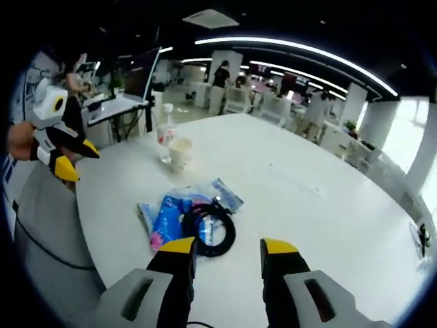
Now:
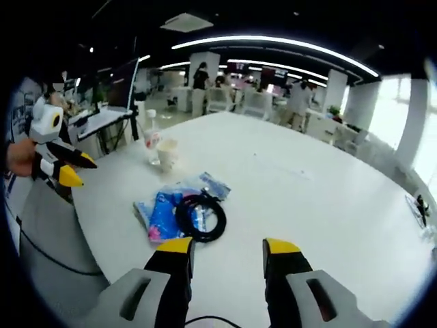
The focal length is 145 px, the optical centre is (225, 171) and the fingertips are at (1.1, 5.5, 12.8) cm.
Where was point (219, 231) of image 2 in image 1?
[226, 246]
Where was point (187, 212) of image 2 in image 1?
[195, 222]
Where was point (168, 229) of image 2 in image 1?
[173, 237]
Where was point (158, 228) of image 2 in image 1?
[161, 236]
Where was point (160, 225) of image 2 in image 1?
[163, 232]
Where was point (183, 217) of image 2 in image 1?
[190, 227]
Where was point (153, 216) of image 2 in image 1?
[157, 221]
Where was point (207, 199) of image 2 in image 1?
[217, 209]
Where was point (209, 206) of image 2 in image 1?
[219, 217]
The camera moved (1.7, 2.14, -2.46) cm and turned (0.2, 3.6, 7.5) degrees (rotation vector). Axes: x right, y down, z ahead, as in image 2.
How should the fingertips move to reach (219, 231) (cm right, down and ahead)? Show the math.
In image 1: (226, 246)
Lens distortion: too large to triangulate
Estimated depth ≈ 26.9 cm
Right of the camera ≈ -1.2 cm
Down from the camera ≈ 11.9 cm
Offset = (right, down, depth) − fingertips = (-1.2, 11.9, 26.9) − (1.1, 5.5, 12.8) = (-2.3, 6.4, 14.1) cm
Between the fingers? no
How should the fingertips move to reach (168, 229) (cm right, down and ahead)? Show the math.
In image 1: (173, 237)
Lens distortion: too large to triangulate
Estimated depth ≈ 24.8 cm
Right of the camera ≈ -10.8 cm
Down from the camera ≈ 11.1 cm
Offset = (right, down, depth) − fingertips = (-10.8, 11.1, 24.8) − (1.1, 5.5, 12.8) = (-11.9, 5.6, 12.0) cm
Between the fingers? no
